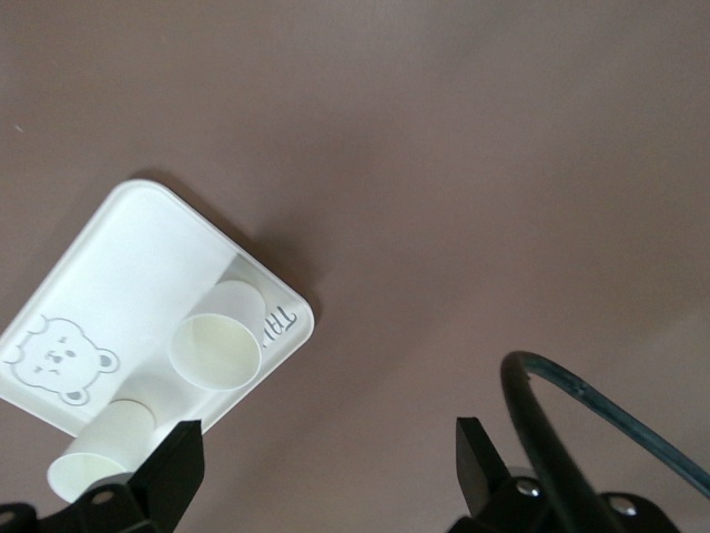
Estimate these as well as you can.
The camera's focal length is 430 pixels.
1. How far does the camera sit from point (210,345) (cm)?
37.9 centimetres.
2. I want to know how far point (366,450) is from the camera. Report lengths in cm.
51.1 centimetres.
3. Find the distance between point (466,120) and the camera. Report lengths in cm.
35.8 centimetres.
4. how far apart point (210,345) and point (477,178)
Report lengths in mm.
279 millimetres.
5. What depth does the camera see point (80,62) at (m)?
0.333 metres.
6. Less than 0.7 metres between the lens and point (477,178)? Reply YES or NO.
YES.
